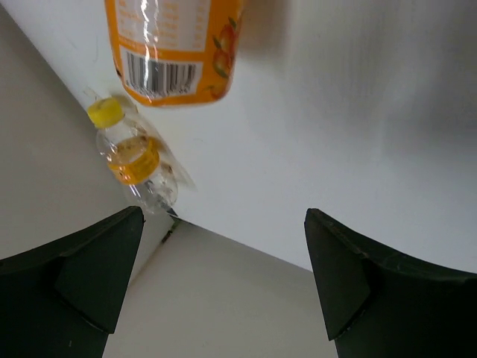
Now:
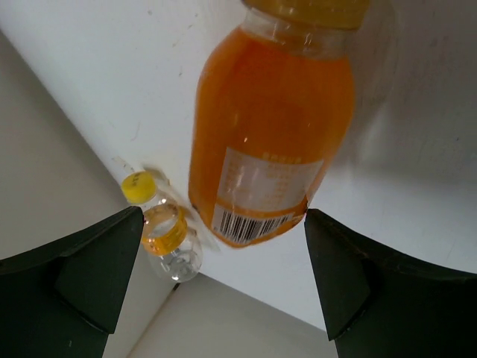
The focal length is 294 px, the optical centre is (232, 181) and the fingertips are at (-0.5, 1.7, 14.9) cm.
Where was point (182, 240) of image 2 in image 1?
[153, 171]
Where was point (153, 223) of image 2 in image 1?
[124, 154]
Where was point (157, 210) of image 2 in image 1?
[131, 144]
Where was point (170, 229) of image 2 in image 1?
[138, 157]
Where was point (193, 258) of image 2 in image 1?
[169, 195]
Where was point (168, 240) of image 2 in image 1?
[136, 168]
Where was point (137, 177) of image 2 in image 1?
[103, 102]
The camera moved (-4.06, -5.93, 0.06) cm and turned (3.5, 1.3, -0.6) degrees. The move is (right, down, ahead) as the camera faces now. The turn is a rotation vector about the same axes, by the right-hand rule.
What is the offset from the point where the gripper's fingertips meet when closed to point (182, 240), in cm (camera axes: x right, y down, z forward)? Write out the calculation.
Same point in image 1: (153, 171)
Lens distortion: small
Corrected for the turn = (153, 171) rotated by (-3.5, -1.3, 0.6) degrees = (146, 188)
Disparity in y = 188 - 240 = -52 px
Pixels from centre = 188 - 181 = 7 px
Depth = (focal length × move down - pixels from centre × move ahead) / disparity = (294 × (-5.93) - 7 × 0.06) / (-52) = (-1743.42 - 0.42) / (-52) = -1743.84 / (-52) = 33.5 cm
Right of the camera = (x - centre x) × depth / focal length = (182 - 232) × 33.5 / 294 = -5.7 cm
Down from the camera = (y - centre y) × depth / focal length = (240 - 181) × 33.5 / 294 = 6.7 cm
From the fingertips = (right, down, depth) - fingertips = (-5.7, 6.7, 33.5) - (-0.5, 1.7, 14.9) = (-5.2, 5.0, 18.6) cm
Would closing now pinch that exact spot? no
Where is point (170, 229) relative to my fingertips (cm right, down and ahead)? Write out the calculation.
Same point in image 1: (138, 157)
Lens distortion: small
Corrected for the turn = (138, 157) rotated by (-3.5, -1.3, 0.6) degrees = (131, 174)
Disparity in y = 174 - 229 = -55 px
Pixels from centre = 174 - 181 = -7 px
Depth = (focal length × move down - pixels from centre × move ahead) / disparity = (294 × (-5.93) - (-7) × 0.06) / (-55) = (-1743.42 - (-0.42)) / (-55) = -1743 / (-55) = 31.7 cm
Right of the camera = (x - centre x) × depth / focal length = (170 - 232) × 31.7 / 294 = -6.7 cm
Down from the camera = (y - centre y) × depth / focal length = (229 - 181) × 31.7 / 294 = 5.2 cm
From the fingertips = (right, down, depth) - fingertips = (-6.7, 5.2, 31.7) - (-0.5, 1.7, 14.9) = (-6.2, 3.5, 16.8) cm
Would closing now pinch that exact spot? no
